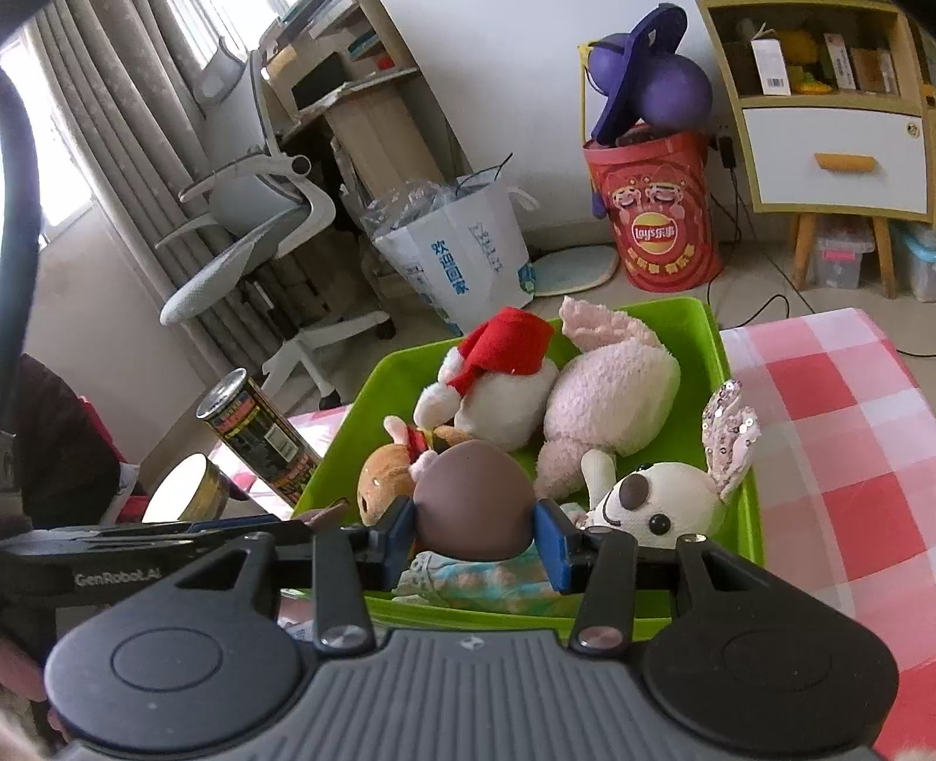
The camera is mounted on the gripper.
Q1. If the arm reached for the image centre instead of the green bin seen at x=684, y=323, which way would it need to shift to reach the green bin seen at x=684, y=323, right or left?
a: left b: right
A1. b

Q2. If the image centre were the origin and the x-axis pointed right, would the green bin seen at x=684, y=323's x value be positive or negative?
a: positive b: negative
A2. a

